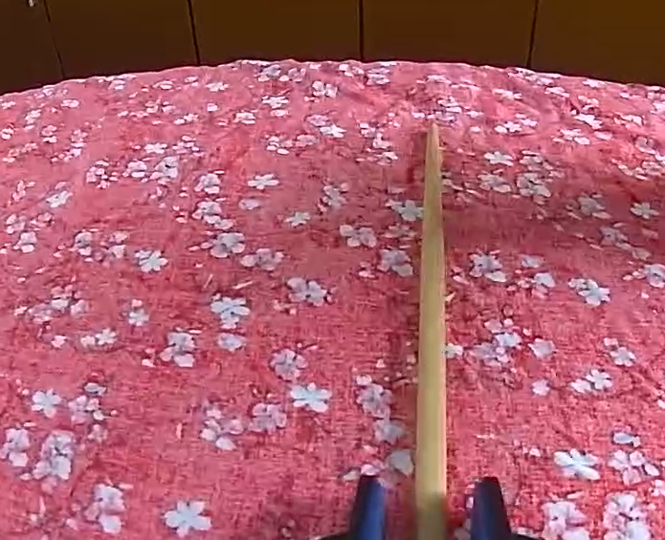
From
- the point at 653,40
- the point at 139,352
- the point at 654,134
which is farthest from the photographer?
the point at 653,40

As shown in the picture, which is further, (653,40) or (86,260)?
(653,40)

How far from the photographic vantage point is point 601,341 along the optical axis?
0.156m

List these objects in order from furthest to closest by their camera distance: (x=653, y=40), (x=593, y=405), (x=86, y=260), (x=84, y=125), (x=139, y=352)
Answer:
(x=653, y=40) > (x=84, y=125) > (x=86, y=260) > (x=139, y=352) > (x=593, y=405)

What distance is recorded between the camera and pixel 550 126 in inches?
9.67

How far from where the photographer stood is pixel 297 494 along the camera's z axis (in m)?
0.130

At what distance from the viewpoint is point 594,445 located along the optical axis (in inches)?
5.16

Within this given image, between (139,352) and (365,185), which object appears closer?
(139,352)

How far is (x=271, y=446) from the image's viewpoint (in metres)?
0.140

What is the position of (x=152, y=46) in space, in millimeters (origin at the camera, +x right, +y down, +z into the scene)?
(-442, -541, 1301)

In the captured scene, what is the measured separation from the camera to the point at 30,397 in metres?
0.157

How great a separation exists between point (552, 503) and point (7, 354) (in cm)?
16.8

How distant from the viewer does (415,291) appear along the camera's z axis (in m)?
0.175

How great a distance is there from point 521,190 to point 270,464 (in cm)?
13.8

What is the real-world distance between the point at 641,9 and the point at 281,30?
808mm

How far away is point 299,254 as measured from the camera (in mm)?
192

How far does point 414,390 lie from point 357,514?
0.178 ft

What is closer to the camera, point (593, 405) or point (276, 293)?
point (593, 405)

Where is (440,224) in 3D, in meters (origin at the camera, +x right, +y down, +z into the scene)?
(0.036, -0.016, 0.196)

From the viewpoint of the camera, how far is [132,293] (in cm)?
18.6

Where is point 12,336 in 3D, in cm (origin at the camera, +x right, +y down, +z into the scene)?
(-10.8, 1.8, 17.7)

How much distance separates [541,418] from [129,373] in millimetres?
114

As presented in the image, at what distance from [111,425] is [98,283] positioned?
0.060 meters
